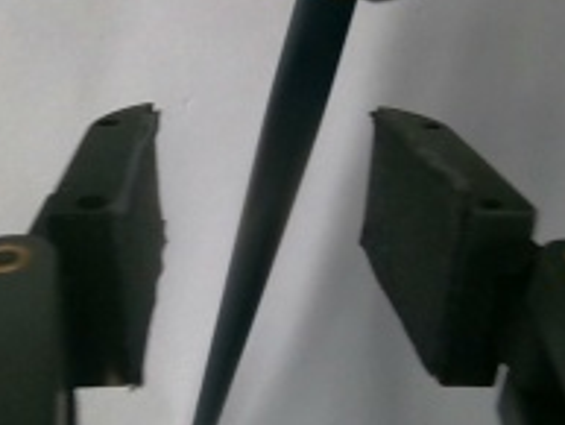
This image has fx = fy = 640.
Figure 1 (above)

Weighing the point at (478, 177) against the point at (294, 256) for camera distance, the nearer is the point at (478, 177).
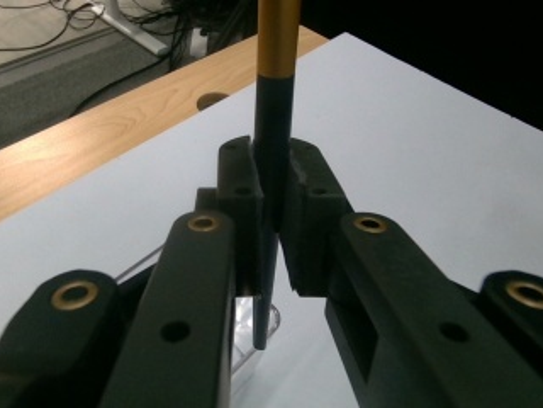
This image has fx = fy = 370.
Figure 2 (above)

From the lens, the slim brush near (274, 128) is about 9.6cm away.
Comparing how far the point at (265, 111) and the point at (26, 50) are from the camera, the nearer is the point at (265, 111).
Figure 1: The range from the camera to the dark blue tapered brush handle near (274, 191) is 10.0cm.
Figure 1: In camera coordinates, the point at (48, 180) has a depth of 18.0cm.
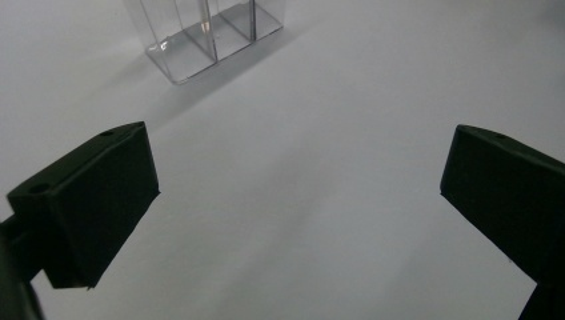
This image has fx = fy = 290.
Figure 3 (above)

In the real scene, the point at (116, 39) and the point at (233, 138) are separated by 16.0cm, point to point.
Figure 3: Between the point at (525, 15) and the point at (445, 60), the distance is 14.0cm.
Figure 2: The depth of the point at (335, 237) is 8.3cm.
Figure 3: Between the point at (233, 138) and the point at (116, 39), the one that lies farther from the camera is the point at (116, 39).
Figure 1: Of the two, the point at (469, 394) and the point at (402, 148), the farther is the point at (469, 394).
